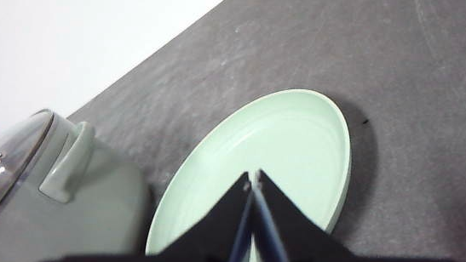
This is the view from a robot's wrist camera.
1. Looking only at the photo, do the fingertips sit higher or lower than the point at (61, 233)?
higher
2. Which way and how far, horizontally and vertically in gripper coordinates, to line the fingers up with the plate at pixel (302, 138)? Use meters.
right 0.042, down 0.068
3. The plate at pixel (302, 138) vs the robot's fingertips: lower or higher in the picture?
higher
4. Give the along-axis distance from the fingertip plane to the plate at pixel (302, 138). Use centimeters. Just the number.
17.5
